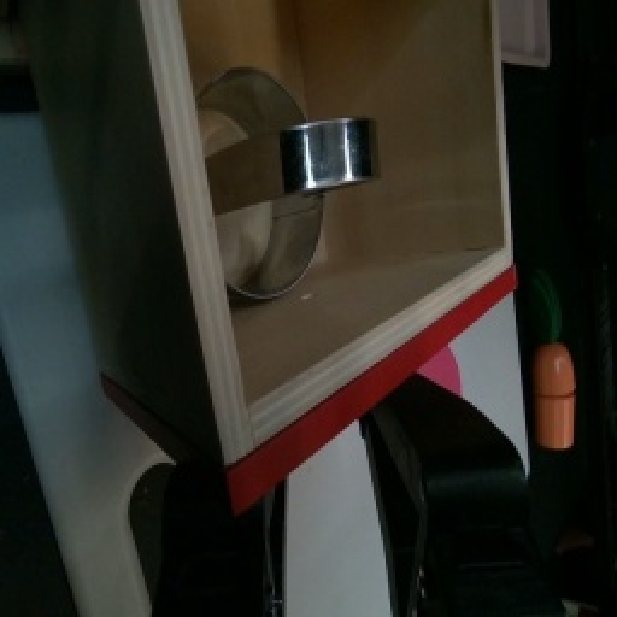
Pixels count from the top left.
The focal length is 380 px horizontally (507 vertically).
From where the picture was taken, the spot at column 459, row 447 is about 77 mm away.
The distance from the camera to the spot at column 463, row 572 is 66 mm.
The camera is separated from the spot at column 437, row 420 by 88 mm.
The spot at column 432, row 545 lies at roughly 71 mm from the camera.
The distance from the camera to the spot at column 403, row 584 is 99 mm.
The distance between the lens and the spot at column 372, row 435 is 119 mm.
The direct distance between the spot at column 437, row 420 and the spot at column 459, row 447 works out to 11 mm.
